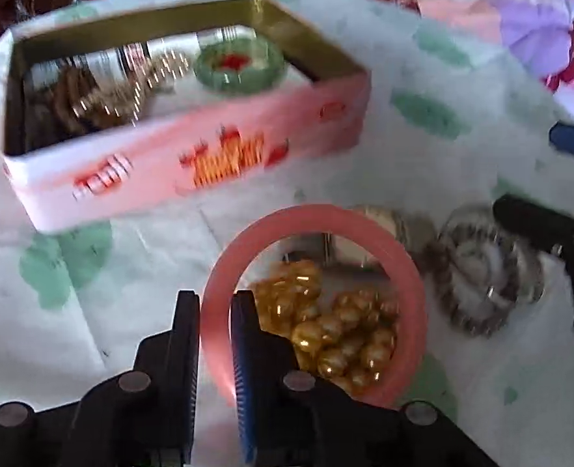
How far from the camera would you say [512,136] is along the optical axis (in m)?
0.271

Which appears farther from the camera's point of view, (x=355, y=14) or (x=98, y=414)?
(x=355, y=14)

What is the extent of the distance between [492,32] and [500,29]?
0.97 inches

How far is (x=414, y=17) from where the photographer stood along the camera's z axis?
1.238ft

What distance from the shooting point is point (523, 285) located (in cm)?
18.9

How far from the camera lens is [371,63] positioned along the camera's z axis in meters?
0.311

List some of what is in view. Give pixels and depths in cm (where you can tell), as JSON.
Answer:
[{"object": "tin", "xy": [207, 155], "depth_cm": 18.6}, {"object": "pink bangle", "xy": [396, 266]}, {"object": "gold beads", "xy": [338, 331], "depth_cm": 14.5}]

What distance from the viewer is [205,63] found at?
25.1 cm

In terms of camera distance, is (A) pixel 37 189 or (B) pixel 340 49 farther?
(B) pixel 340 49

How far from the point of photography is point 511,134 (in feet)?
0.892

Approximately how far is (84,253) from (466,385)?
0.591 feet

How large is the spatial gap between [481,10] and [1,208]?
2.484ft

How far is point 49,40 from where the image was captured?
222 mm

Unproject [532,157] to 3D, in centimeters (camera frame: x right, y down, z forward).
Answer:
(19.0, -5.1, 25.9)

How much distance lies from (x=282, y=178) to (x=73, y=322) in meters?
0.127

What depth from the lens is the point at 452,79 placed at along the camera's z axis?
0.310 m

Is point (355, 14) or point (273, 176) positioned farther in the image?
point (355, 14)

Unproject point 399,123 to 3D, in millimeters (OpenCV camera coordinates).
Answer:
(79, -73, 260)
